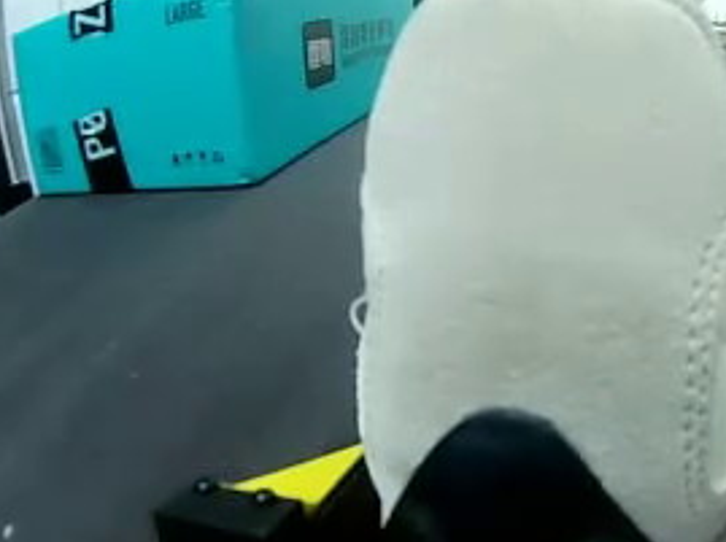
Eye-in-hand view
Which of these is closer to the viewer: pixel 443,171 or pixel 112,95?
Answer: Pixel 443,171
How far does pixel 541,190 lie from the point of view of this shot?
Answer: 64 millimeters
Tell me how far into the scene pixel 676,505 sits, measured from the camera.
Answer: 62 millimeters
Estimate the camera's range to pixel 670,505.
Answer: 62 millimeters
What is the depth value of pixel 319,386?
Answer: 191 millimeters
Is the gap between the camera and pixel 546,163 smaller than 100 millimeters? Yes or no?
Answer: Yes
